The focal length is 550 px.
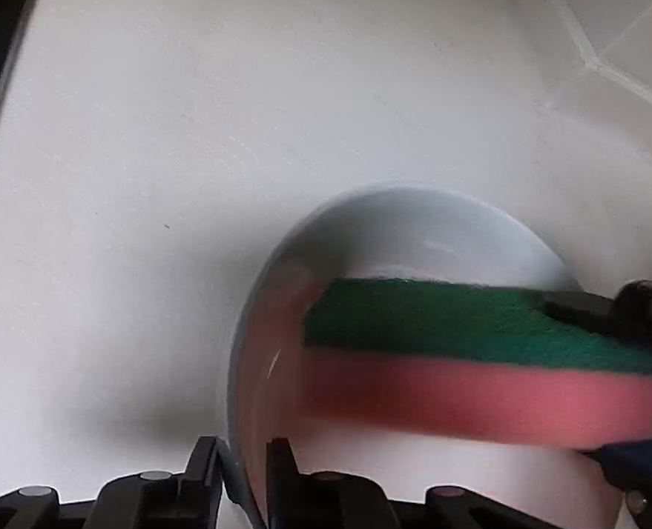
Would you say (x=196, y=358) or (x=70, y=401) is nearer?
(x=70, y=401)

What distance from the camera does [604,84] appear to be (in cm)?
36.8

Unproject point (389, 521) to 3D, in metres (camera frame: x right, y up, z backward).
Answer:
(0.011, -0.040, -0.079)

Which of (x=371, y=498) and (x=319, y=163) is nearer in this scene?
(x=371, y=498)

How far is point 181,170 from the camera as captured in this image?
24.0 cm

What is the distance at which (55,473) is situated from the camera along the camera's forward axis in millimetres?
167

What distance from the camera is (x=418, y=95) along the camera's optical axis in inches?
12.99

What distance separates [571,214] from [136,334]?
11.31 inches

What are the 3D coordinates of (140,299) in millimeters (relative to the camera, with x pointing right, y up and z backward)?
(-72, -13, -208)

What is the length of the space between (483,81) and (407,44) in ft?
0.201

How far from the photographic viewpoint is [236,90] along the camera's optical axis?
272 millimetres

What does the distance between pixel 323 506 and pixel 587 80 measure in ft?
1.259

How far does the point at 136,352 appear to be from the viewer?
0.651ft

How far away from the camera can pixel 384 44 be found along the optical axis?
339 millimetres

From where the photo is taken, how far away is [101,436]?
0.180 meters

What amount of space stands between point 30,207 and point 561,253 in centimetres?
29.5

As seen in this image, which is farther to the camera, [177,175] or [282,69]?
[282,69]
